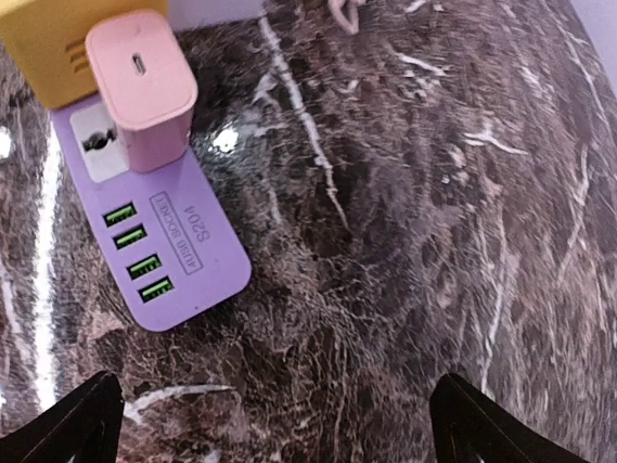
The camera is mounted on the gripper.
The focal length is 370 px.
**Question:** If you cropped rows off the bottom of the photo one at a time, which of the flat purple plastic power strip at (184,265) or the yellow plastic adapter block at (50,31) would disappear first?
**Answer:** the flat purple plastic power strip

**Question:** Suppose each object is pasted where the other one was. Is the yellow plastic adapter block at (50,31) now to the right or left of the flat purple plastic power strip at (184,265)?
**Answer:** right

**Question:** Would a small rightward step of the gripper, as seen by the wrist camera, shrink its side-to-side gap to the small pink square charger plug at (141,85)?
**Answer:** no

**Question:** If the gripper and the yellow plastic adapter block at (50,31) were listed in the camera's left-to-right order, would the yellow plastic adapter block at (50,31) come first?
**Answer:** yes

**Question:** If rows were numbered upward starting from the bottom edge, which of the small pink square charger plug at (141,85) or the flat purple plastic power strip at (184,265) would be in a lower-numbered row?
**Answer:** the flat purple plastic power strip

